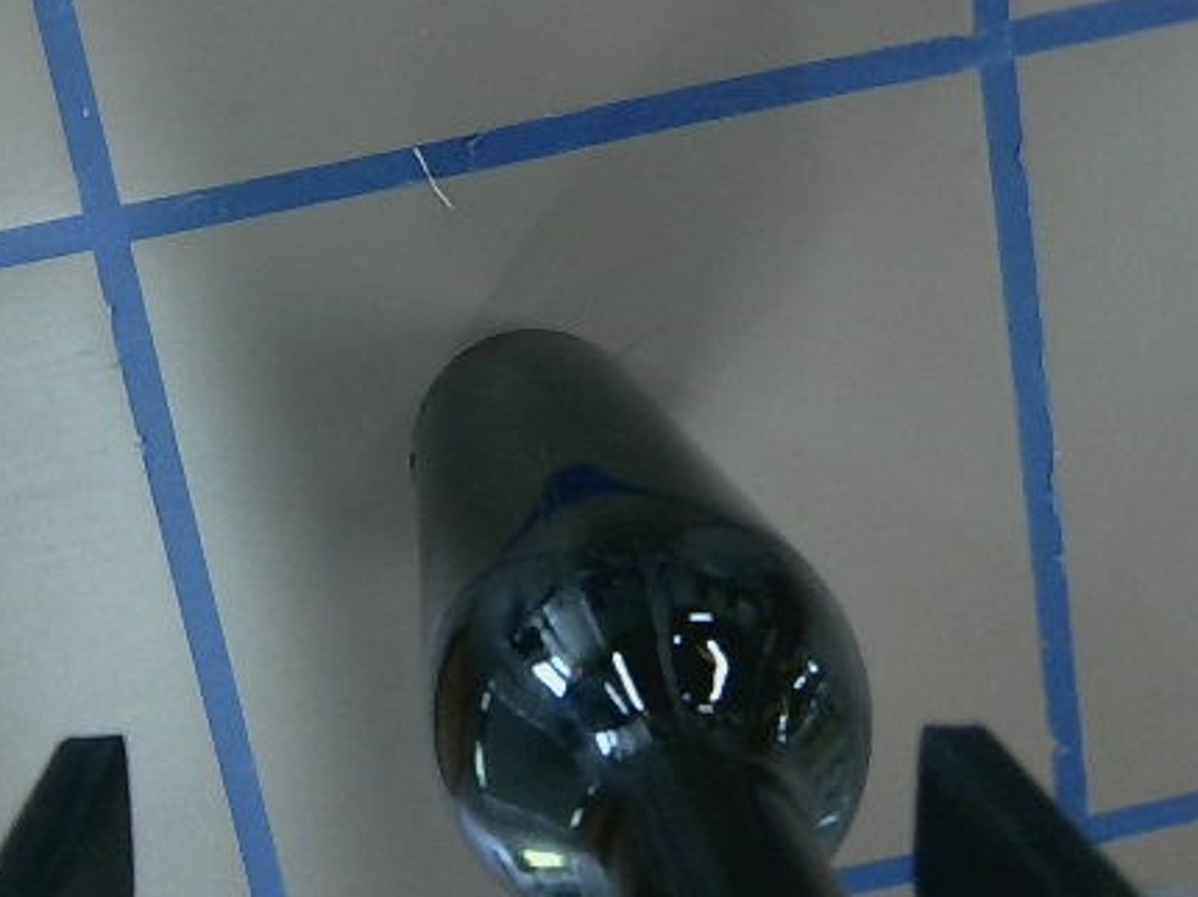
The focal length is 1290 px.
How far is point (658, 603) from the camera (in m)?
0.183
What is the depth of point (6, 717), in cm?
36.9
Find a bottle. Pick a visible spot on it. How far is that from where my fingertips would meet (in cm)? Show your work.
Where the fingertips would meet: at (514, 762), depth ≈ 16.0 cm
Bottle: at (650, 700), depth ≈ 17.5 cm
Forward = object depth - fingertip depth = 17.5 - 16.0 = 1.5 cm
Right of the fingertips ≈ 2.0 cm
Down from the fingertips ≈ -0.3 cm
Distance = √(forward² + right² + down²) = √(1.5² + 2.0² + (-0.3)²) = 2.5 cm
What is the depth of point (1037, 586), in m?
0.375
